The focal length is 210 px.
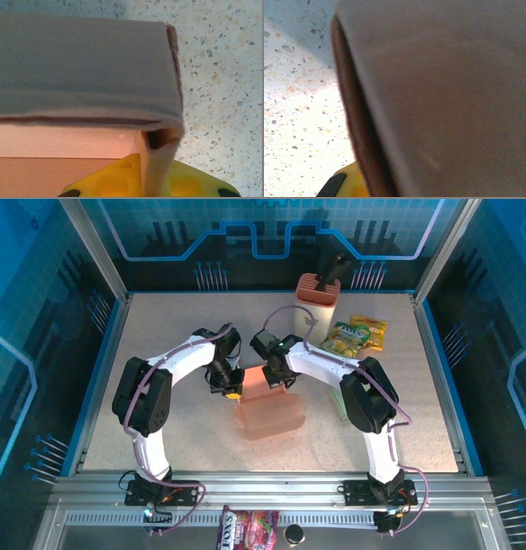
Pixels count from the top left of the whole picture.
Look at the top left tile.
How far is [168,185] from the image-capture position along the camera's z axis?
0.07 metres

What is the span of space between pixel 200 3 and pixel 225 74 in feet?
0.15

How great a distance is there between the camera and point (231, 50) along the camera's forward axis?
127 mm

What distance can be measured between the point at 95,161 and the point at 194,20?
4.23 inches

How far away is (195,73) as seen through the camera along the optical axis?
130mm

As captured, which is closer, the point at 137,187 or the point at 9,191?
the point at 137,187

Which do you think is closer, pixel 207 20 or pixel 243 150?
pixel 207 20

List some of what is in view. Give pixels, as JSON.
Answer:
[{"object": "box", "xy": [74, 70]}]

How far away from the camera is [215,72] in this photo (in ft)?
0.43

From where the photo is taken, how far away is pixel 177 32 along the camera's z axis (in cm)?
12.3

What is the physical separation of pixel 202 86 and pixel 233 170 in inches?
2.63

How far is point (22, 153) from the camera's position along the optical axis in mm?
132

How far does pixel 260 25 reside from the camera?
0.408 ft

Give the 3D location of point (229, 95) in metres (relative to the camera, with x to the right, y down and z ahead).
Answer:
(0.064, -0.002, 0.134)

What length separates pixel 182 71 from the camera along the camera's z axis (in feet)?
0.42

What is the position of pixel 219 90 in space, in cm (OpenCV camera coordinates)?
(5.7, -0.5, 13.3)

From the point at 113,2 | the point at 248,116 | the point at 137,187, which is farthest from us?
the point at 248,116

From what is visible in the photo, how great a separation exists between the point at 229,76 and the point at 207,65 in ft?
0.06
